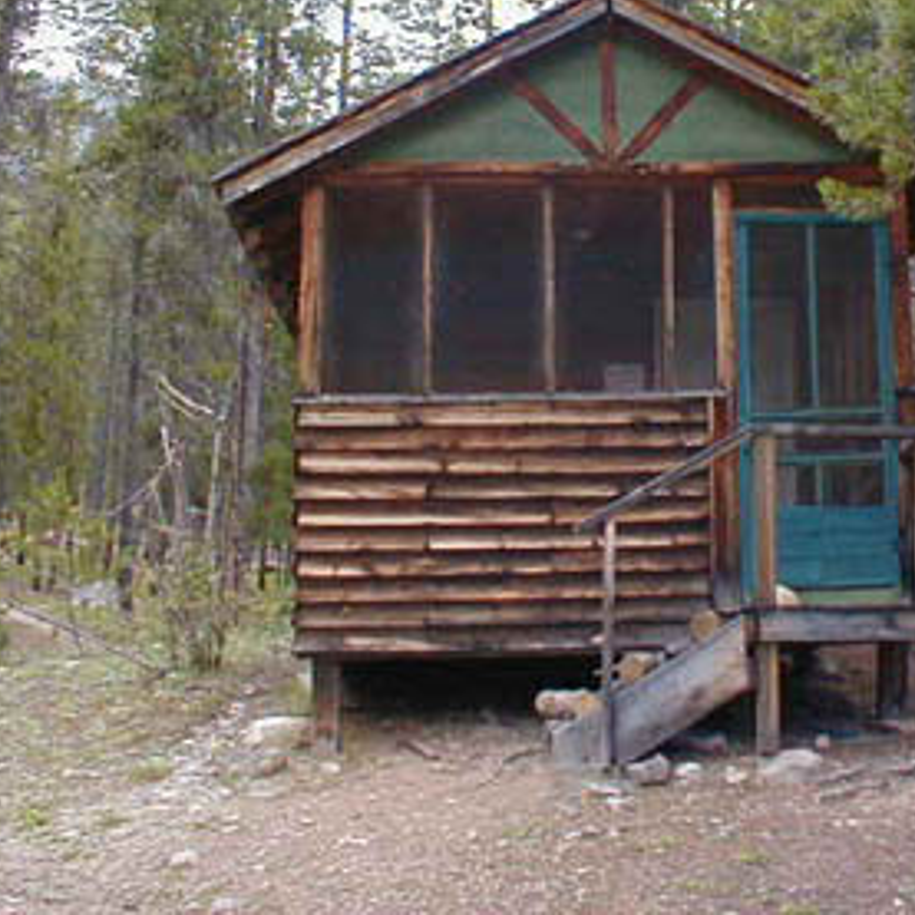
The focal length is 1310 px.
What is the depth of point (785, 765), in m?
7.293
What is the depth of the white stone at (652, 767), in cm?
728.5
